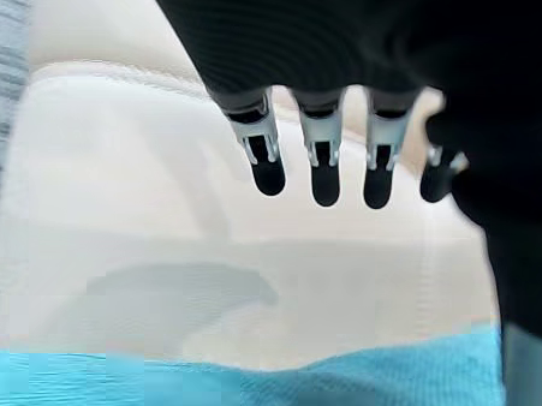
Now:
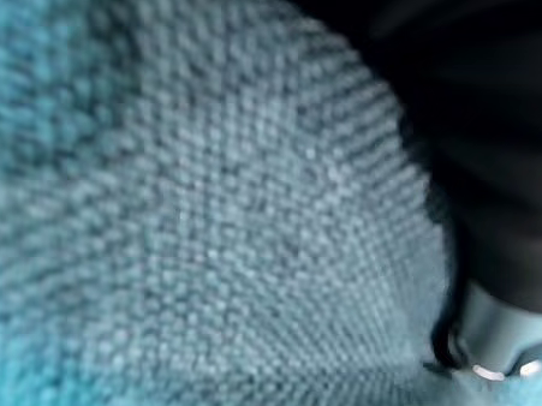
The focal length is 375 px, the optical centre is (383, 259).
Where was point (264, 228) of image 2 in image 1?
out of view
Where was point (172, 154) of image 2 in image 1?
out of view
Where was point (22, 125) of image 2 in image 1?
out of view
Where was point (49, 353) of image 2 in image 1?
out of view
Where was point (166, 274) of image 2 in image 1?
out of view
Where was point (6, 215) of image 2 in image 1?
out of view
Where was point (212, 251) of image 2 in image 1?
out of view
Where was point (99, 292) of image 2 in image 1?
out of view
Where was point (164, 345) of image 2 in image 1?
out of view
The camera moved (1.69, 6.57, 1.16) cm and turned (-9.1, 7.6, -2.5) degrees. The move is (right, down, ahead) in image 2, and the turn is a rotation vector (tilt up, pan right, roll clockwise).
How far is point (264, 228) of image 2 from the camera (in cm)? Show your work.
Match in image 1: out of view, so can't triangulate
Depth: about 7.6 cm
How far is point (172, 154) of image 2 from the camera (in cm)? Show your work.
Match in image 1: out of view, so can't triangulate
Depth: about 6.7 cm
